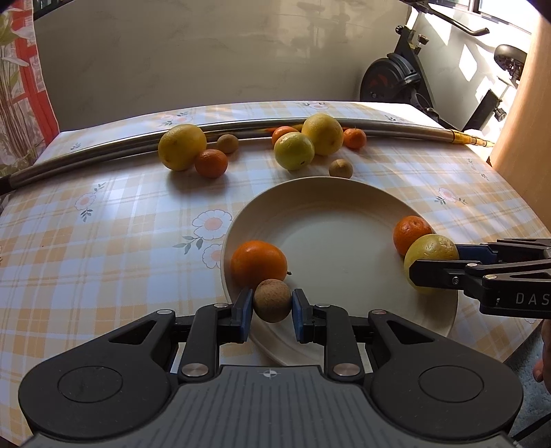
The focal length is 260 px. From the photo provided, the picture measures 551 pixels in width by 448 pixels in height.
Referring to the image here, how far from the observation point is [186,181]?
28.7 centimetres

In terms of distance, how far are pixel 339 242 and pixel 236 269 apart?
4.14 inches

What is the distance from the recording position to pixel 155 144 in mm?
320

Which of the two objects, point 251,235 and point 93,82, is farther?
point 93,82

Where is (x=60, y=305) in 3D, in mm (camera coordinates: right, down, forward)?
(-191, 65, 169)

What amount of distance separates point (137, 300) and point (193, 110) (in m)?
0.39

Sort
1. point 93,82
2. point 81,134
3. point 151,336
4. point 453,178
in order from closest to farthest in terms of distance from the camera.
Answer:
1. point 151,336
2. point 453,178
3. point 81,134
4. point 93,82

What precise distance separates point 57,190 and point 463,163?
685mm

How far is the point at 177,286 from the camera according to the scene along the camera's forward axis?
19.7 centimetres

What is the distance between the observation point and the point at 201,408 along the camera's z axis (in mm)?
47

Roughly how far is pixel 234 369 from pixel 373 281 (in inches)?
6.81

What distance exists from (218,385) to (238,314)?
5.4 centimetres

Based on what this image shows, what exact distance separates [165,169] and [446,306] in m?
0.34

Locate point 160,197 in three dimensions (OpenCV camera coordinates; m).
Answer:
(-0.123, -0.040, 0.267)

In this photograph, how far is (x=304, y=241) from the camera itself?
0.23 metres

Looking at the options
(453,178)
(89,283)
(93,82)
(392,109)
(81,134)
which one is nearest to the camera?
(89,283)

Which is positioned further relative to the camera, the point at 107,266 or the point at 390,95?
the point at 390,95

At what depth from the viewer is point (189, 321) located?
94 millimetres

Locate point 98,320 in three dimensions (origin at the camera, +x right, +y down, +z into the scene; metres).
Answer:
(-0.141, 0.071, 0.167)

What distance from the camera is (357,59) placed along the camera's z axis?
1.26 m

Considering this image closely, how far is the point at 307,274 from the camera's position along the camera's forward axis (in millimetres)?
209

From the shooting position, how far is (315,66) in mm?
1271

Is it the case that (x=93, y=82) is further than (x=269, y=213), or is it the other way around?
(x=93, y=82)
